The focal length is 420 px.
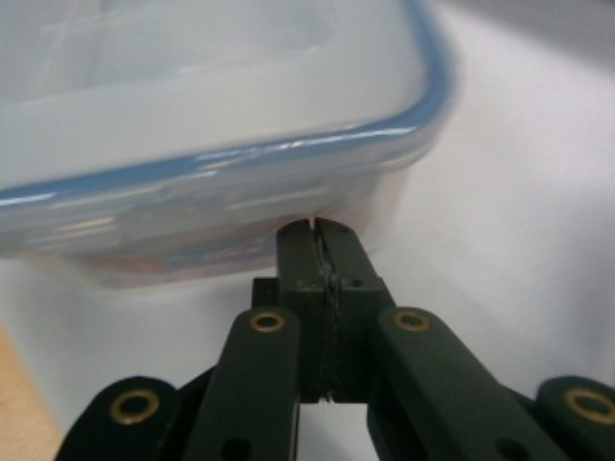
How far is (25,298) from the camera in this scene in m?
0.143

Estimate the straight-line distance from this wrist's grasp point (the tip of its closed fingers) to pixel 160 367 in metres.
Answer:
0.053

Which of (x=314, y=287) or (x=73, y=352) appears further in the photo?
(x=73, y=352)

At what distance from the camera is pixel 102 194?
8.6 centimetres

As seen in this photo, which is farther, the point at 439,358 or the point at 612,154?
the point at 612,154

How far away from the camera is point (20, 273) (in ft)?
0.482

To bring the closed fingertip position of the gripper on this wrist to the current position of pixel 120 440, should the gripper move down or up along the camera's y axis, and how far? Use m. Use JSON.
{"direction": "down", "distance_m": 0.019}

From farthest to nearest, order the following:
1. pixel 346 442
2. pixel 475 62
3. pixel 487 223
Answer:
pixel 475 62 → pixel 487 223 → pixel 346 442

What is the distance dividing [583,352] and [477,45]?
13.0 cm

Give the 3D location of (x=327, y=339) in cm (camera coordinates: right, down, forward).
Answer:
(0.4, 2.1, 7.9)

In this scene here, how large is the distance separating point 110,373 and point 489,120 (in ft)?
0.538

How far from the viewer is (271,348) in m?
0.065

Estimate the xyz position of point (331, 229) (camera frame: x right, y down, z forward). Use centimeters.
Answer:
(0.6, 0.0, 10.7)

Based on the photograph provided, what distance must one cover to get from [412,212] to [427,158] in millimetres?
24

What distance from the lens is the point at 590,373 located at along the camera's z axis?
0.405 feet

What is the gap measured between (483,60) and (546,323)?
4.40 inches

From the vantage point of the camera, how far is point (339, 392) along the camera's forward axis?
0.257ft

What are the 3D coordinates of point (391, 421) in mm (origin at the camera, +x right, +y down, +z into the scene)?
(13, 30, 67)

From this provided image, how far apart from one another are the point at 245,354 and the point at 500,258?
106 mm

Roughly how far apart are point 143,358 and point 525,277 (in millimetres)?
125

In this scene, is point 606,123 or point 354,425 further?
point 606,123

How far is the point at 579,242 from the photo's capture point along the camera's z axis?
0.142m

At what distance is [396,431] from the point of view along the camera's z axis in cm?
6.5

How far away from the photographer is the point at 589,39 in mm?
182

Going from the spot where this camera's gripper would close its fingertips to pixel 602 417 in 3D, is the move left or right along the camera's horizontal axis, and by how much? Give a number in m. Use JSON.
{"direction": "right", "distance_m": 0.037}

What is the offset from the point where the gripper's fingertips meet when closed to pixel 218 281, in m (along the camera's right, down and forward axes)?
(-0.030, 0.010, 0.022)

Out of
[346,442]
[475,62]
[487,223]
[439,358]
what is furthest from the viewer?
[475,62]
